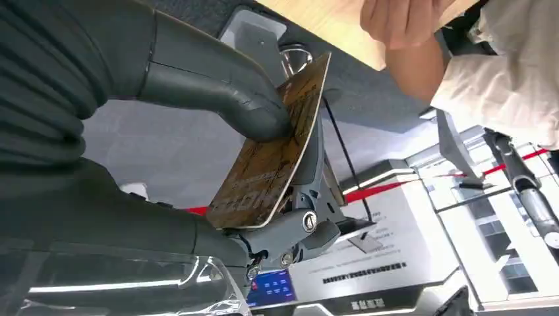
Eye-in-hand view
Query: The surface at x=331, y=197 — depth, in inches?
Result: approx. 45.7in
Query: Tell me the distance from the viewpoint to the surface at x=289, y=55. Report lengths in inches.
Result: approx. 68.4in
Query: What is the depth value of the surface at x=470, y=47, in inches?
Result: approx. 31.2in
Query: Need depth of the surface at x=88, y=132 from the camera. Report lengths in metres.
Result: approx. 1.791m
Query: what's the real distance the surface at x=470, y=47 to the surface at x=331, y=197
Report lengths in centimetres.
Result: approx. 68.1cm
